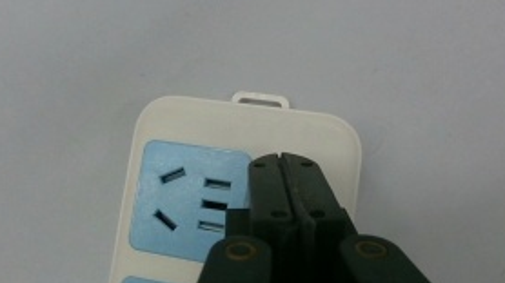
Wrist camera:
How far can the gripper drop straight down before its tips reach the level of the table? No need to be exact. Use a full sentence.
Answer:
To bring its tips level with the table, the hand must descend 3 centimetres.
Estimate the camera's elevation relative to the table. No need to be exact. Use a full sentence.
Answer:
The camera is 15 centimetres above the table.
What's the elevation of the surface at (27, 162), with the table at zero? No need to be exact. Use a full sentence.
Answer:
Relative to the table, the height of the surface at (27, 162) is 0 centimetres.
